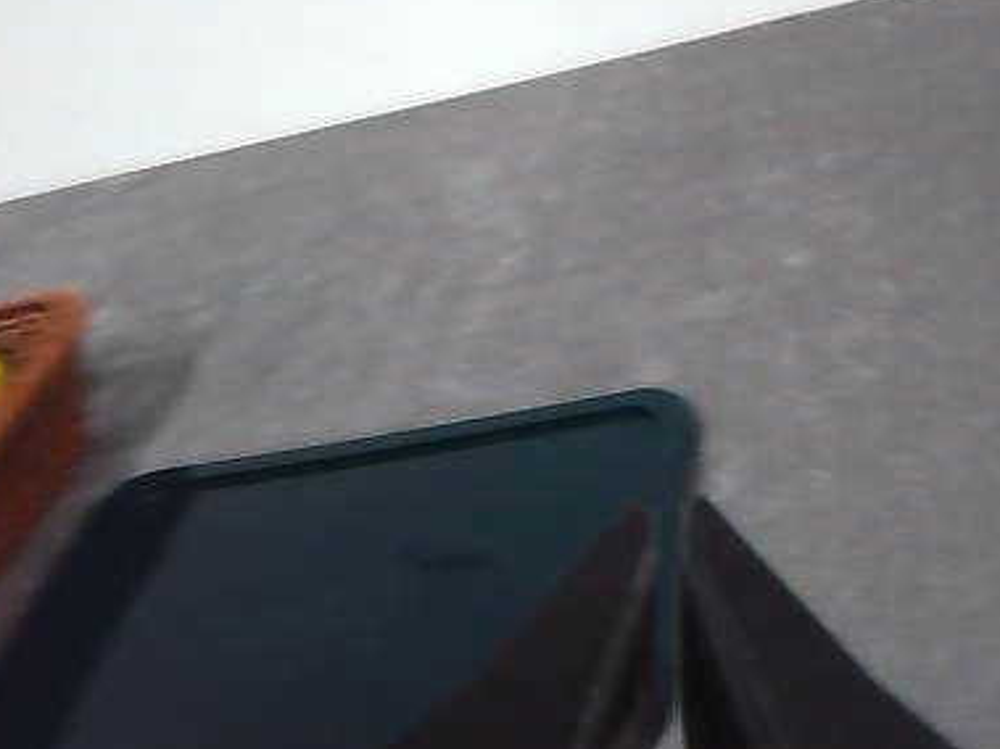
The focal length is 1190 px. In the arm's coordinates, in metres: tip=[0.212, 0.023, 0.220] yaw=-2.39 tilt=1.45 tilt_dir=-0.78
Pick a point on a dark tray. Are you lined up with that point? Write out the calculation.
Dark tray: pixel (365, 605)
Going straight down, the gripper lands: below the picture
Gap right in the picture ≈ -0.172 m
Gap up in the picture ≈ 0.218 m
Picture right, in the arm's axes = (cos(yaw), sin(yaw)) = (cos(-2.39), sin(-2.39)) = (-0.731, -0.683)
Picture up, in the arm's axes = (-sin(yaw), cos(yaw)) = (0.683, -0.731)
Move = gap right × picture right + gap up × picture up = -0.172 × (-0.731, -0.683) + 0.218 × (0.683, -0.731) = (0.275, -0.042) m
Goal = tip + move = (0.212, 0.023) + (0.275, -0.042) = (0.487, -0.019) m
Distance to move = √(0.275² + (-0.042)²) = 0.278 m
Lined up (within 0.02 m)? 0.278 ≥ 0.02, so no
